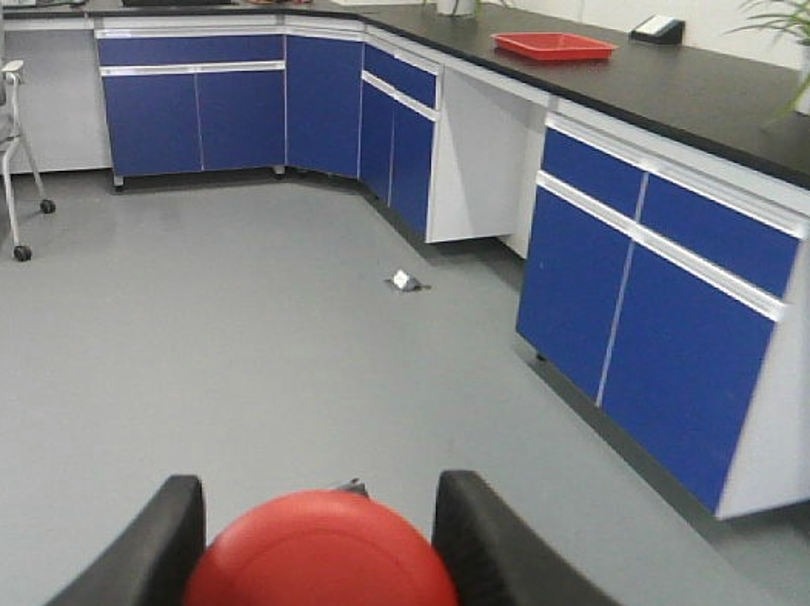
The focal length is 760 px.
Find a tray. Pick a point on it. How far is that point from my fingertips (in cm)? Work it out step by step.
Where the fingertips would meet: pixel (324, 524), depth ≈ 12.0 cm
Tray: pixel (584, 49), depth ≈ 209.1 cm
Ahead = object depth - fingertip depth = 209.1 - 12.0 = 197.1 cm
Right of the fingertips ≈ 71.5 cm
Down from the fingertips ≈ -81.2 cm
Straight-line distance = √(ahead² + right² + down²) = √(197.1² + 71.5² + (-81.2)²) = 224.8 cm
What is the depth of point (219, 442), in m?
1.817
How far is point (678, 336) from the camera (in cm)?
152.1
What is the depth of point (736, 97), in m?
1.637
